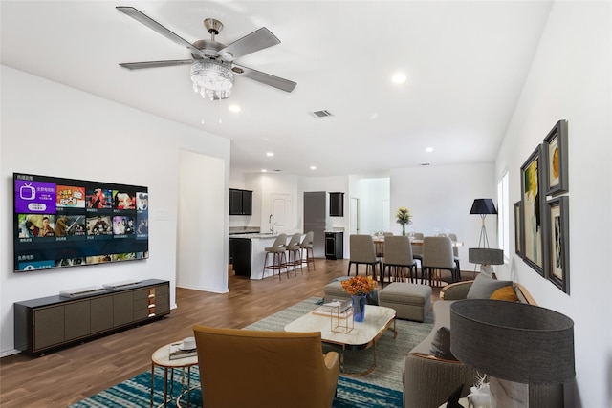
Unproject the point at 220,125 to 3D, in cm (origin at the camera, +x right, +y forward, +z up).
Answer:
(-135, 523, 124)

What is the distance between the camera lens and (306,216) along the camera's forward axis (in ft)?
35.8

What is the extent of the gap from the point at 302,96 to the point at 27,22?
2.49m

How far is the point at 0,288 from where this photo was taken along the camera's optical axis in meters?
3.23

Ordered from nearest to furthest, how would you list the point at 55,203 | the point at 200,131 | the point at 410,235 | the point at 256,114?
the point at 55,203
the point at 256,114
the point at 200,131
the point at 410,235

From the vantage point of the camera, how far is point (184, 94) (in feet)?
12.8

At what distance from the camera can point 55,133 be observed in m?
3.65

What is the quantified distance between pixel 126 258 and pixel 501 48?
4.70 metres

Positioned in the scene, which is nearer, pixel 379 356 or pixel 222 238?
pixel 379 356

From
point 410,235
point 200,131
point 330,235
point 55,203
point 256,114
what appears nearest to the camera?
point 55,203

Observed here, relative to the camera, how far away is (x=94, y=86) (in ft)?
12.2

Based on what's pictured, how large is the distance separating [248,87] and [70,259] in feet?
9.15

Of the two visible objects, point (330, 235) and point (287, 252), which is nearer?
point (287, 252)

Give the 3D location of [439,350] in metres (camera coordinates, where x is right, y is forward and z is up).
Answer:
(0.80, 1.97, -0.87)

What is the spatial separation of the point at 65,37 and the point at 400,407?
3873 millimetres

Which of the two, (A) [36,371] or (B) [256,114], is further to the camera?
(B) [256,114]

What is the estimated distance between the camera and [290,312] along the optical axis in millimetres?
4766

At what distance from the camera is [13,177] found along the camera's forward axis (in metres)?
3.30

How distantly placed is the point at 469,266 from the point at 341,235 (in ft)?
12.5

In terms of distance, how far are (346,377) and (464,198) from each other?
675cm

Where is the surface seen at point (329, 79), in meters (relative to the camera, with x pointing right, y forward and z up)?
(0.24, 3.37, 1.26)

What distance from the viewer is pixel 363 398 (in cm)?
256

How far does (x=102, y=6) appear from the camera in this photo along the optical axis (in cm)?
224
